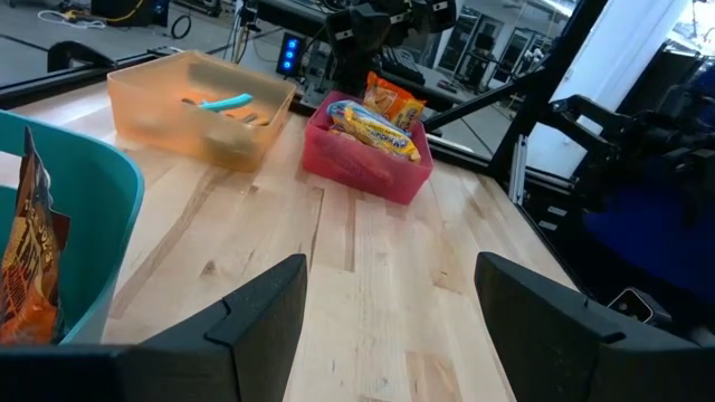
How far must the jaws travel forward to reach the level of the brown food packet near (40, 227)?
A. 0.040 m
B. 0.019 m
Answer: A
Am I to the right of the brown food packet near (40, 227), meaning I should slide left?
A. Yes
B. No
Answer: A
